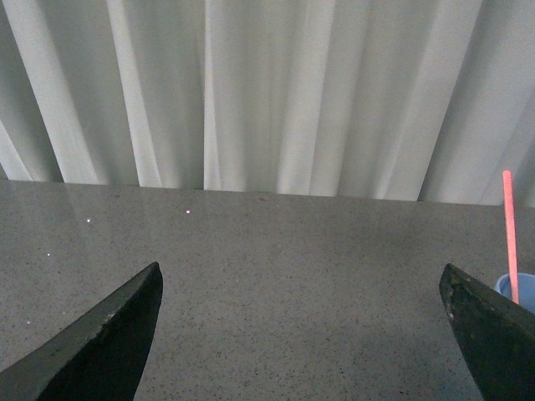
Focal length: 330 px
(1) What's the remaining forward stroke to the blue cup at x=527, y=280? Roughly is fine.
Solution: 19 cm
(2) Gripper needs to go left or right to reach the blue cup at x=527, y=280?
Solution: Right
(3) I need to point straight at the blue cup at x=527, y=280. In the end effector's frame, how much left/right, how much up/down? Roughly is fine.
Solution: Right by 27 cm, down by 18 cm
